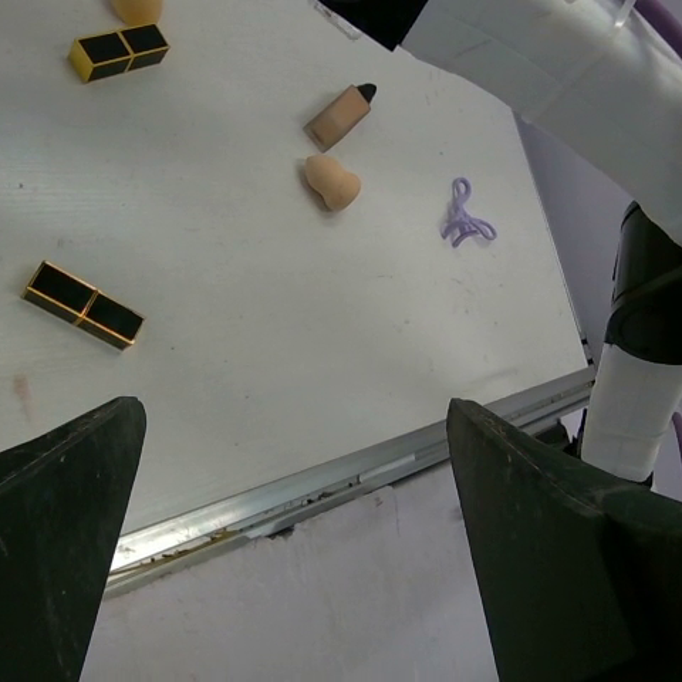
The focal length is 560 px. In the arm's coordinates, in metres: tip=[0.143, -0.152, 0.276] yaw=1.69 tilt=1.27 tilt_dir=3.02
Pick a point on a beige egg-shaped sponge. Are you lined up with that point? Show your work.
Beige egg-shaped sponge: pixel (338, 185)
Going straight down, the gripper lands at: (52, 473)
Error right in the image ≈ 0.201 m
Error up in the image ≈ 0.266 m
Image right, in the arm's axes = (cos(yaw), sin(yaw)) = (cos(1.69), sin(1.69)) = (-0.119, 0.993)
Image up, in the arm's axes = (-sin(yaw), cos(yaw)) = (-0.993, -0.119)
Move = error right * image right + error up * image up = 0.201 * (-0.119, 0.993) + 0.266 * (-0.993, -0.119) = (-0.288, 0.168) m
Target = tip + move = (0.143, -0.152) + (-0.288, 0.168) = (-0.145, 0.016) m
Length of the move = sqrt((-0.288)^2 + 0.168^2) = 0.333 m
Lined up (within 0.02 m)? 0.333 >= 0.02, so no
